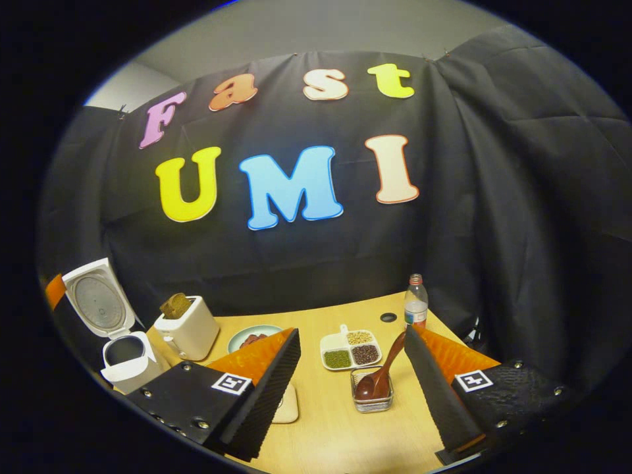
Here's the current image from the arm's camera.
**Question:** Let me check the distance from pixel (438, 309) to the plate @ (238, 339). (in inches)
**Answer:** 30.9

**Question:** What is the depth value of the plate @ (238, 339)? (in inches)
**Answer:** 22.5

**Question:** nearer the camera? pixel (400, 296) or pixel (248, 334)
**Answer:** pixel (248, 334)

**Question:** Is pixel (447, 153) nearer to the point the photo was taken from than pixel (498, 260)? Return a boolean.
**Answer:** false

